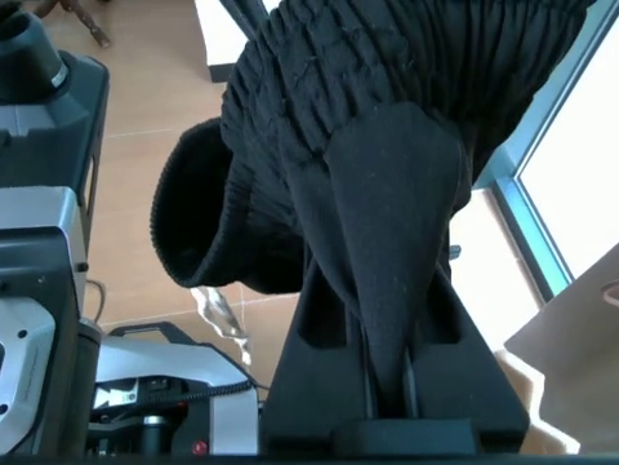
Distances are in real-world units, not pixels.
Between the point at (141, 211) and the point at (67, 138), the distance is 103.6 cm.
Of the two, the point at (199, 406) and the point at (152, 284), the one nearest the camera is the point at (199, 406).
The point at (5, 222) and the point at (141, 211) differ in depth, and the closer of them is the point at (5, 222).
